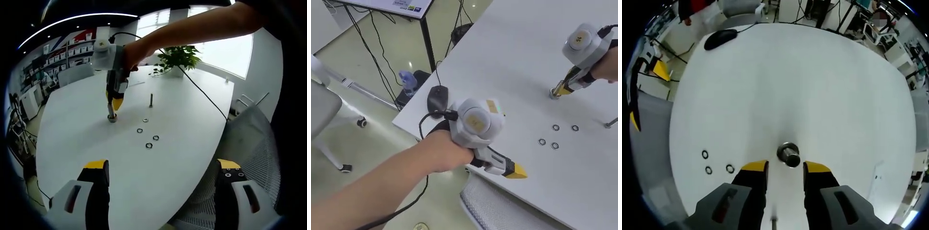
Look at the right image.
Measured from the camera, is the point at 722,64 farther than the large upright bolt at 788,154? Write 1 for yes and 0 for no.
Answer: 1
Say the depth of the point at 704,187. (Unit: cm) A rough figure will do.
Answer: 15cm
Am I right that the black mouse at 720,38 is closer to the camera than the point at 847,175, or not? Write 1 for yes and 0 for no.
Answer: 0
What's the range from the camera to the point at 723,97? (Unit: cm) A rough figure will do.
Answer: 20cm
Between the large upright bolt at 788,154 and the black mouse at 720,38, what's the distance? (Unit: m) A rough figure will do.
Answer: 0.34m
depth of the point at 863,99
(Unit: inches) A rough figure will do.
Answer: 8in
